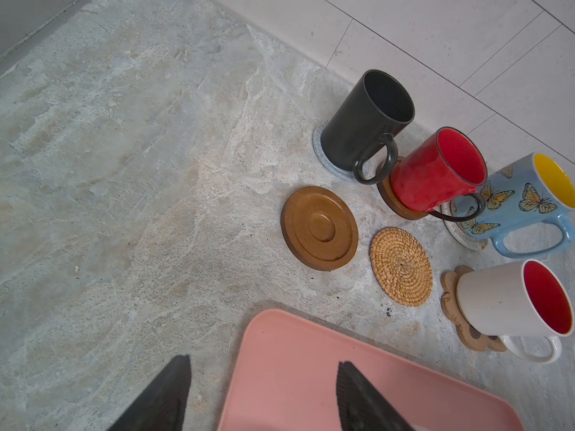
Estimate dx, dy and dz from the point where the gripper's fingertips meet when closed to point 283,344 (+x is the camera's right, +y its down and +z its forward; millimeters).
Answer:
(5, 74, 162)

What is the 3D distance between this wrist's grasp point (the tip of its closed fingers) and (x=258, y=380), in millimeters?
170

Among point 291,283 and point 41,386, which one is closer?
point 41,386

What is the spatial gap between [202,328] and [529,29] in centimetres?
61.9

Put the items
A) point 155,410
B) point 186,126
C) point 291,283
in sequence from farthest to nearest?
point 186,126, point 291,283, point 155,410

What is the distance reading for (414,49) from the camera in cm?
47.6

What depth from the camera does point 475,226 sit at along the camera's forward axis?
0.42 metres

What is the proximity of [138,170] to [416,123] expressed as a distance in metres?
0.54

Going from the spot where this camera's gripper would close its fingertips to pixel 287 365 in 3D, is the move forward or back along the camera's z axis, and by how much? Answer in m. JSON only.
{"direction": "forward", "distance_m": 0.156}

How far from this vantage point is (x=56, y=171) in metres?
0.23

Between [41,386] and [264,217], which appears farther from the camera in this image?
[264,217]

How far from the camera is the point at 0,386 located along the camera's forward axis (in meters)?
0.15

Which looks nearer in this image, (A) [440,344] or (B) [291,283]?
(B) [291,283]

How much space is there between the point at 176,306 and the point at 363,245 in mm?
255

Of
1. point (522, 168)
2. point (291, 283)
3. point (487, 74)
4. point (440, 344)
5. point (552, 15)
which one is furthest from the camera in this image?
point (487, 74)

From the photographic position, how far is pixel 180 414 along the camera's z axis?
0.08 m

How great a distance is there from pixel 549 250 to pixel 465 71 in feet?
1.03

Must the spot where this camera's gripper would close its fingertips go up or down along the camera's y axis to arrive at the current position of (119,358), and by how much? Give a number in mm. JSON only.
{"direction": "down", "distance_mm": 61}

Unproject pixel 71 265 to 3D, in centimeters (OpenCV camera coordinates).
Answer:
(-20.1, 4.3, 20.3)

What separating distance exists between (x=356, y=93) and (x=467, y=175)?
0.20 metres

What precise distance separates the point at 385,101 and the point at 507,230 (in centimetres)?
26.9

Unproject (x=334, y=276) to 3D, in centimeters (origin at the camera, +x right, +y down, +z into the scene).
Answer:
(5.8, 7.4, 31.5)

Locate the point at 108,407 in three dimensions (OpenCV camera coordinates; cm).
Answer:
(-14.7, 14.7, 17.7)

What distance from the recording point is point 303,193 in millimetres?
333

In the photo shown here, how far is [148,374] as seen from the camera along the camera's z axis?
196mm

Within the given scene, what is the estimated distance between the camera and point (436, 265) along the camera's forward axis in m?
0.40

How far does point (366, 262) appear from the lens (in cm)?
34.5
